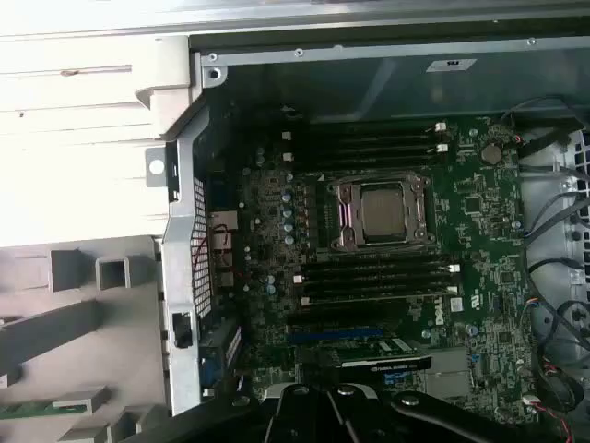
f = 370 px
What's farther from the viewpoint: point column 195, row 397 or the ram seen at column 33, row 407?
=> The ram seen at column 33, row 407
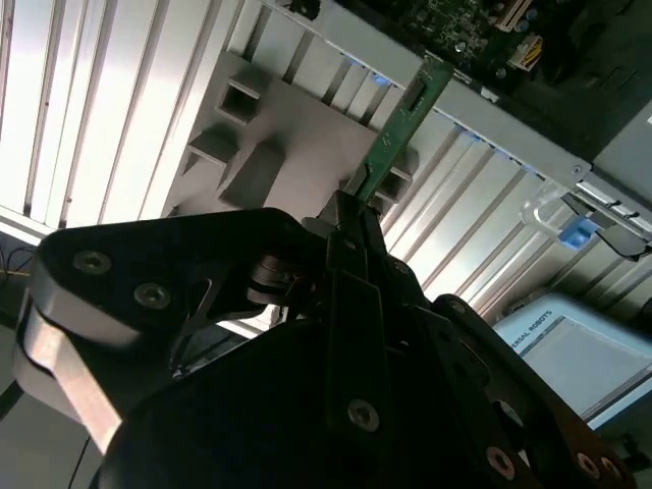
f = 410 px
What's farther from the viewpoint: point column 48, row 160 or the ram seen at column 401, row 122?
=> Point column 48, row 160
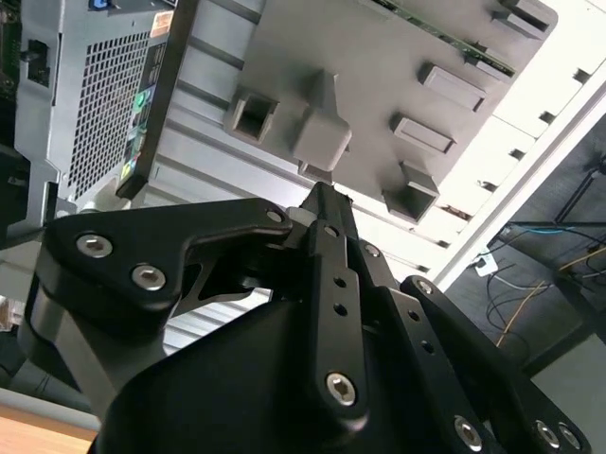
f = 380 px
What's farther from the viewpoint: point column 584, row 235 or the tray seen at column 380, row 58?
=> Point column 584, row 235
